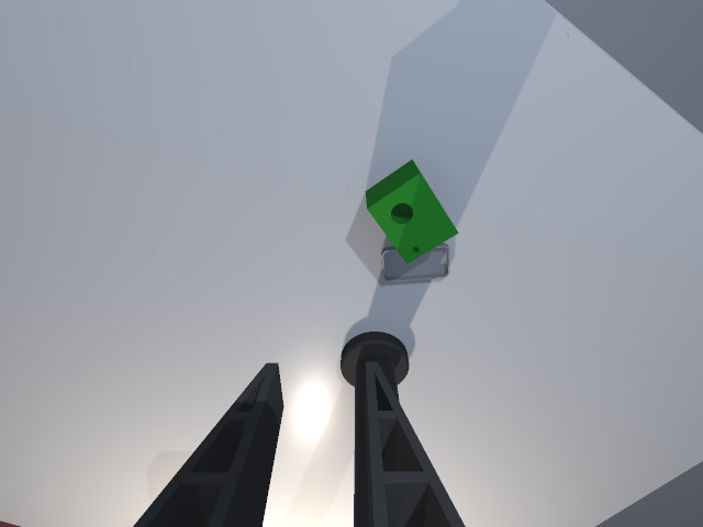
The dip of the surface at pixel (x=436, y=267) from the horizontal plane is 0°.
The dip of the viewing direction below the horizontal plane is 62°.
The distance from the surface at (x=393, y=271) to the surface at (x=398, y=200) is 4.7 inches.
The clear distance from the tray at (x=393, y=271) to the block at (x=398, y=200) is 0.2 inches.
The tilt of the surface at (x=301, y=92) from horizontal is 0°.
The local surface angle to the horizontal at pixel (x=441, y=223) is 0°.
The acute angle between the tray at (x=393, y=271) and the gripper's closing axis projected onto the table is 4°.
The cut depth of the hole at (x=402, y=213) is 1.0 inches.
